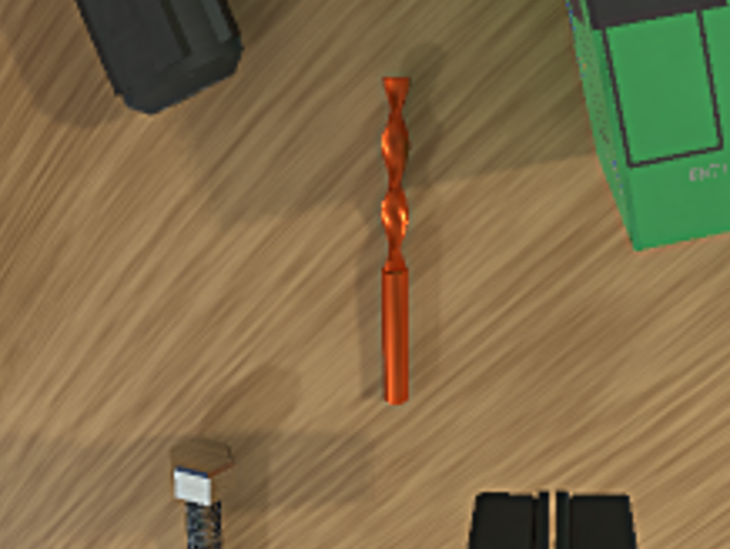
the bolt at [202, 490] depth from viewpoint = 15.0 centimeters.
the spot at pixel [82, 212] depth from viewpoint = 14.6 centimeters.
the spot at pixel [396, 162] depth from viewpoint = 12.7 centimeters.
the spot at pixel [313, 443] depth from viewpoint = 15.6 centimeters.
